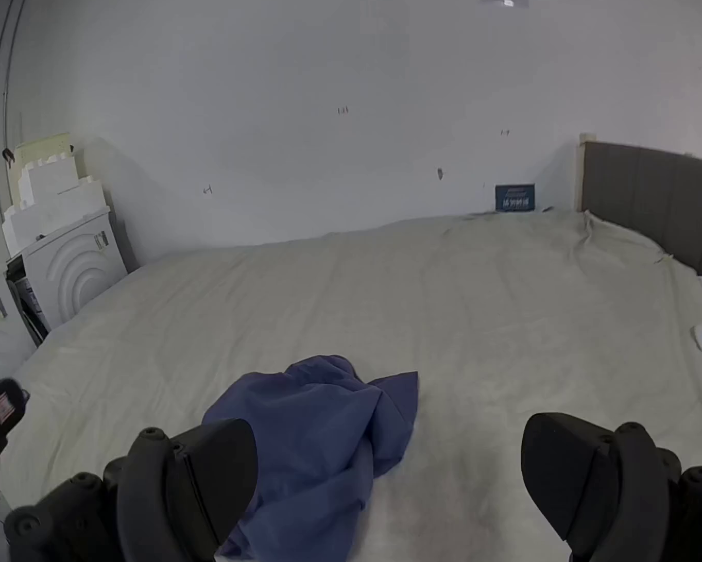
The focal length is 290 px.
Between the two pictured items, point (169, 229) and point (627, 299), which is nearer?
point (627, 299)

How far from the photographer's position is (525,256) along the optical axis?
63.5 centimetres

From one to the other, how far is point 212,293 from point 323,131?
697mm

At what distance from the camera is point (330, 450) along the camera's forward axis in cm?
23.7

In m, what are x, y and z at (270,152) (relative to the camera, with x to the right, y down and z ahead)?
(-0.330, -0.503, 1.074)

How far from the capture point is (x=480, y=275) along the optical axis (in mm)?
601

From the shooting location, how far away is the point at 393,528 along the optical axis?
0.707 feet

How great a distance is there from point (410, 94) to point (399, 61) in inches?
5.36

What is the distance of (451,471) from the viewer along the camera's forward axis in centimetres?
25.6

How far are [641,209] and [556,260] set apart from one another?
36.8 centimetres

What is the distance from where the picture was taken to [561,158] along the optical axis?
0.911 metres

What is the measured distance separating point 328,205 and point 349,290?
589 millimetres

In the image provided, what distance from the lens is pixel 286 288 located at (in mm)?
719

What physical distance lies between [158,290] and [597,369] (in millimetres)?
1151

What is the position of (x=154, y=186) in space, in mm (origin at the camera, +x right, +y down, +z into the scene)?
(-965, -446, 1187)

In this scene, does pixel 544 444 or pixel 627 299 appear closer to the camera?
pixel 544 444

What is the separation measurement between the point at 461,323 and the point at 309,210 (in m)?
0.854

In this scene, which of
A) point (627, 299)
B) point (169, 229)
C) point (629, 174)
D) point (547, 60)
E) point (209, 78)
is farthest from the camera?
point (169, 229)

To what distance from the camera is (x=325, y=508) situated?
19.1 centimetres

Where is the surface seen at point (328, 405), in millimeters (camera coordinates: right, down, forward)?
(-25, 124, 277)

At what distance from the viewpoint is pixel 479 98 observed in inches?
34.59

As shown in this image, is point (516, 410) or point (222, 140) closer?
point (516, 410)

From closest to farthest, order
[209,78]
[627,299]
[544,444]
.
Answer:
[544,444], [627,299], [209,78]
